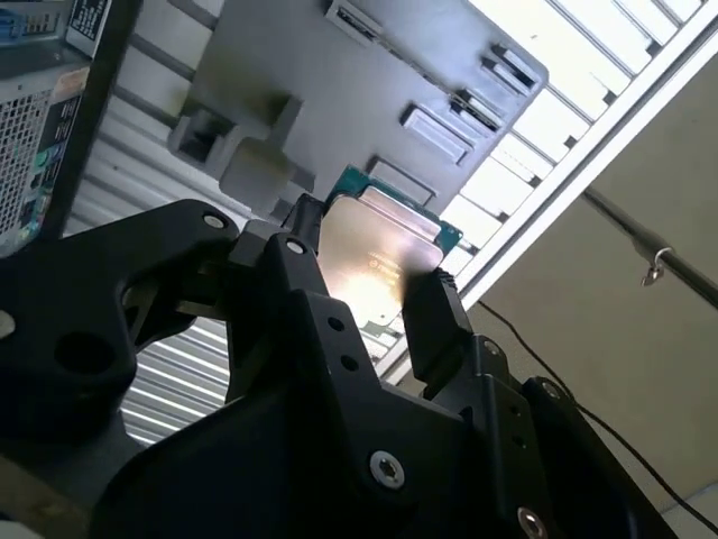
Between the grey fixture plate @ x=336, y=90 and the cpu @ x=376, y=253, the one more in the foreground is the cpu.
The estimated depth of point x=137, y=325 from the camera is 87 millimeters.
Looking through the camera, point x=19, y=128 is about 255 millimeters away.
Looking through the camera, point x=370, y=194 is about 134 millimeters away.
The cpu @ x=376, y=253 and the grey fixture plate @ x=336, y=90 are 219 millimeters apart.
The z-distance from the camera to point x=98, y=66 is 298 millimeters.
